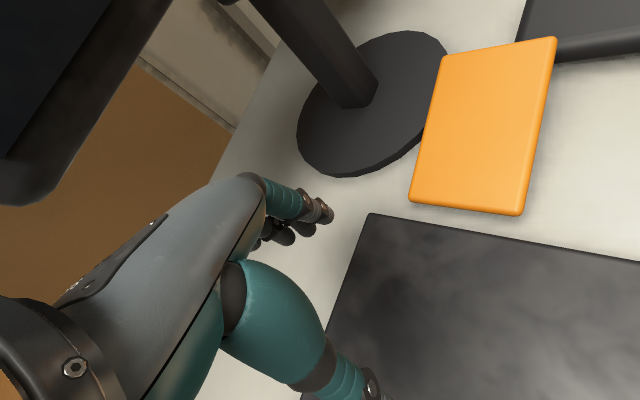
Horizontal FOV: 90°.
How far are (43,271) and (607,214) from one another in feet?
3.525

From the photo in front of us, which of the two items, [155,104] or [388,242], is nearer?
[388,242]

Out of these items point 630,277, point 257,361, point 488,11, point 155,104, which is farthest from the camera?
point 155,104

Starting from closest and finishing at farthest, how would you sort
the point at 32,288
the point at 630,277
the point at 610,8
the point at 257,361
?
the point at 257,361
the point at 630,277
the point at 610,8
the point at 32,288

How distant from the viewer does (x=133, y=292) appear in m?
0.075

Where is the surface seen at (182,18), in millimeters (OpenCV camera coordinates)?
(-463, -611, 1074)

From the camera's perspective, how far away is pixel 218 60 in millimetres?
1184

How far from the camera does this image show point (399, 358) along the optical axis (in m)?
0.253

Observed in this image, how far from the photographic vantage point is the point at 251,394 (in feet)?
1.111

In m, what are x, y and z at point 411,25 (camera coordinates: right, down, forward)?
(0.126, -0.240, 0.439)

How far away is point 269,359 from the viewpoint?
99 millimetres

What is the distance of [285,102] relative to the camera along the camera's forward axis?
54.9cm

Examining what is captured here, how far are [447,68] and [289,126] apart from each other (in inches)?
10.18

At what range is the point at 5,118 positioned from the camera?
15.5cm

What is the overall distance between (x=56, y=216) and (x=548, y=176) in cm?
100.8

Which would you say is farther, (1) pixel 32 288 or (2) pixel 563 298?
(1) pixel 32 288

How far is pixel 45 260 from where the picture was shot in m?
0.797

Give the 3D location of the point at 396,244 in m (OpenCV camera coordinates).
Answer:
(0.071, 0.041, 0.297)

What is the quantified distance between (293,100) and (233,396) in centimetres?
42.9

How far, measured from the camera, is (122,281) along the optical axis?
0.078m

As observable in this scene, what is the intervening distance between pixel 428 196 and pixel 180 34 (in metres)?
1.112

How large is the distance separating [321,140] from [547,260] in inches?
11.08
